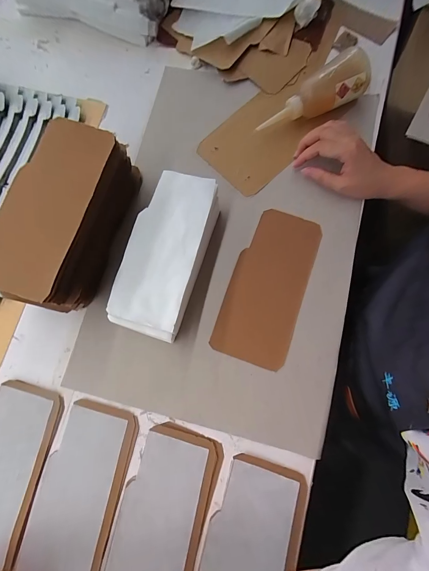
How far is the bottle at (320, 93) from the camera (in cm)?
43.3
